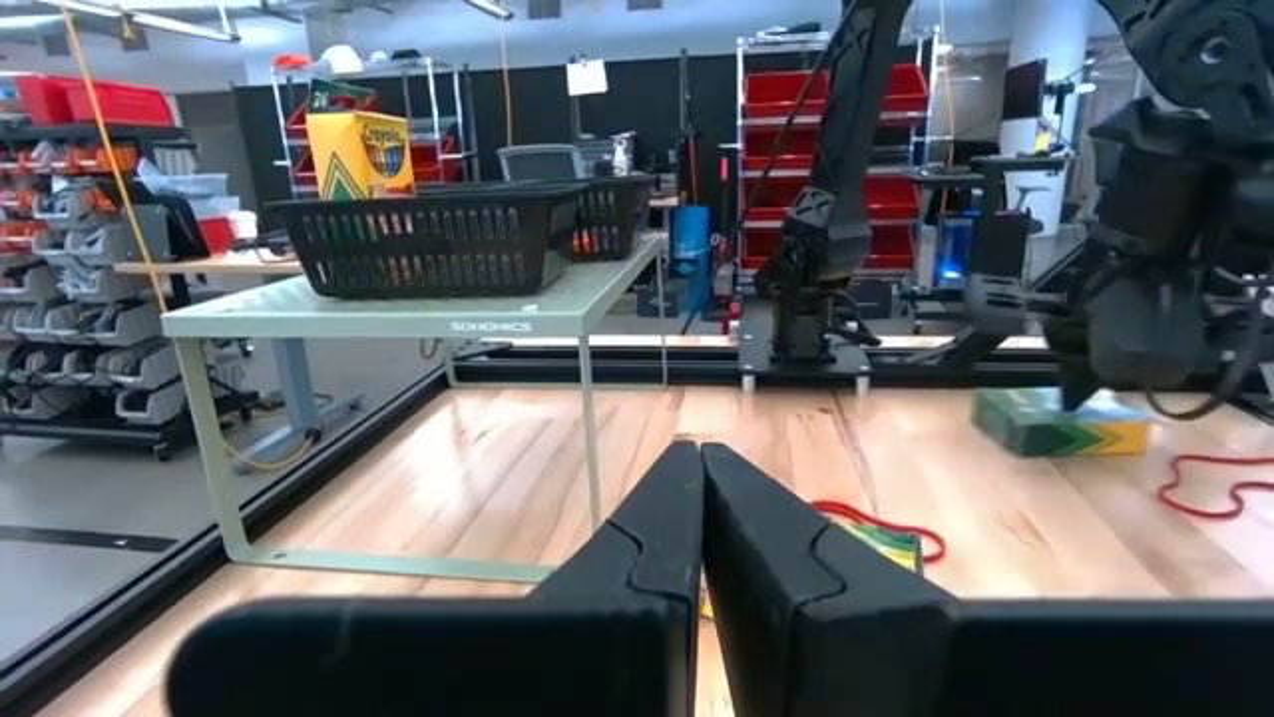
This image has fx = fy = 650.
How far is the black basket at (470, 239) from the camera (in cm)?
34.4
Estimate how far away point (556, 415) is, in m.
0.59
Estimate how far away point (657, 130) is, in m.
3.63
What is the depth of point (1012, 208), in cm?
361.5
